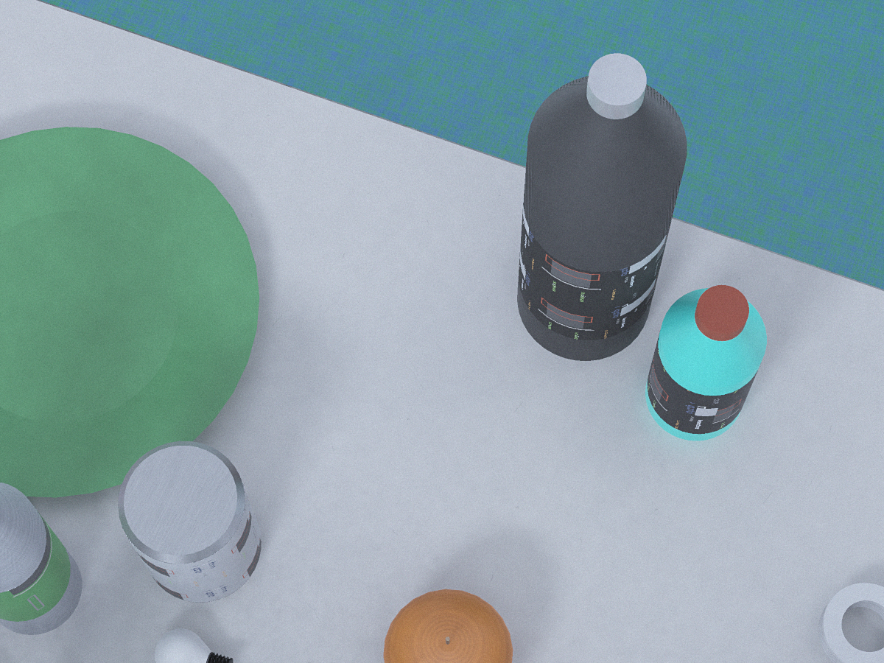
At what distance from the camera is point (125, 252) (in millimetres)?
1333

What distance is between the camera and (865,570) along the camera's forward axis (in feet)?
4.123

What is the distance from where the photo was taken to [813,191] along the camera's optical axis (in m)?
2.039

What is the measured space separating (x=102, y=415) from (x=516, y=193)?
1.024 feet

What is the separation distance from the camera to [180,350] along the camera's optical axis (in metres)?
1.306

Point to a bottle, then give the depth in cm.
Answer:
[705,362], 117.6 cm

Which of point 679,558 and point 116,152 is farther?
point 116,152

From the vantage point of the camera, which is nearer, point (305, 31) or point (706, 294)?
point (706, 294)

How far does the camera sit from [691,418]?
1245 mm

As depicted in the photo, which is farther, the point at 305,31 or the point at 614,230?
the point at 305,31

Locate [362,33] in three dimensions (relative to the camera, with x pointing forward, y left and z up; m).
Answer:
(2.107, 0.083, 0.313)

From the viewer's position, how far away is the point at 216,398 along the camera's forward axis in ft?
4.202

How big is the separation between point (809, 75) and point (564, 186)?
1.065m

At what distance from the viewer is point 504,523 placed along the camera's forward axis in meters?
1.270

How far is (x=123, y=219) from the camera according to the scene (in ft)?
4.397

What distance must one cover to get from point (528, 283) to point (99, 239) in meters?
0.299

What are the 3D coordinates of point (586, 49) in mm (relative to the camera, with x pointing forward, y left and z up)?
(2097, -152, 295)

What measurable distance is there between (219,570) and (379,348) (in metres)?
0.199
